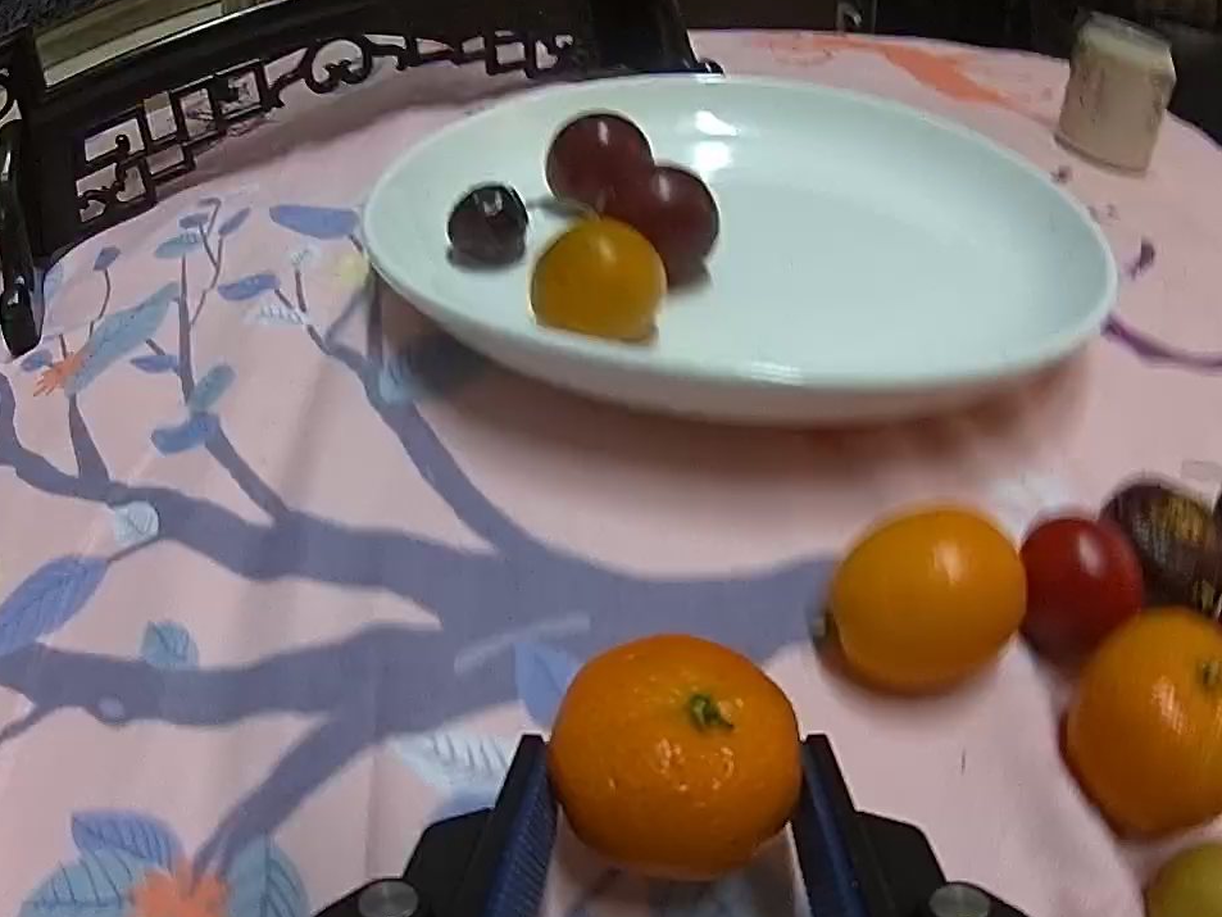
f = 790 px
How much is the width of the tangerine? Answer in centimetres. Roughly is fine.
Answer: 4 centimeters.
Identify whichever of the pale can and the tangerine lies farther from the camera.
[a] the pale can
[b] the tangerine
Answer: [a]
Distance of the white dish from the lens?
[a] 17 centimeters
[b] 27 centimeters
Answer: [b]
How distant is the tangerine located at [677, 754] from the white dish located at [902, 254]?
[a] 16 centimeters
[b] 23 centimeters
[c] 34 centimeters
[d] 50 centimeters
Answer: [b]
